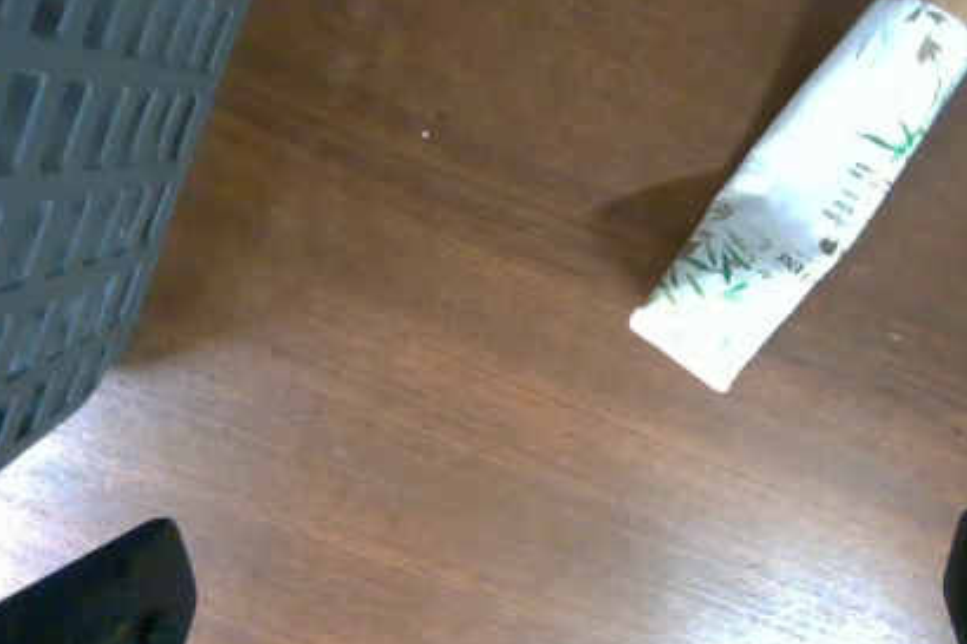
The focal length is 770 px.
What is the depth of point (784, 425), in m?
0.379
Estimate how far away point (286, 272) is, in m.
0.360
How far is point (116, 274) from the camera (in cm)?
30.9
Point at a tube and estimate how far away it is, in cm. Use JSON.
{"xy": [796, 204], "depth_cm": 33.5}
